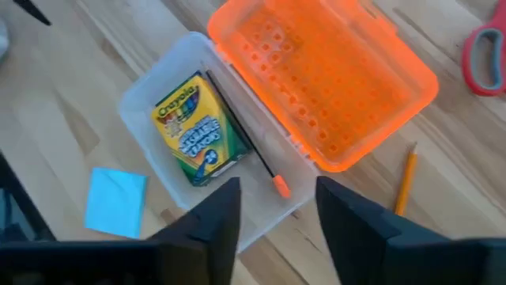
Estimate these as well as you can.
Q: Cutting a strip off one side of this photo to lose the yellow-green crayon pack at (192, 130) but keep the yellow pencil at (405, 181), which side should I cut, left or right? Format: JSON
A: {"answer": "left"}
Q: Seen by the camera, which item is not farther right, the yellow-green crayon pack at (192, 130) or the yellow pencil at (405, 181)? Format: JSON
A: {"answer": "the yellow-green crayon pack"}
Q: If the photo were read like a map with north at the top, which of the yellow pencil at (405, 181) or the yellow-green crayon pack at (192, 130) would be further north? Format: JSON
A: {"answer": "the yellow-green crayon pack"}
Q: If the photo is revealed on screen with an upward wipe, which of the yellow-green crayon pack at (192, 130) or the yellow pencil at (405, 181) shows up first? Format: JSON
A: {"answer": "the yellow pencil"}
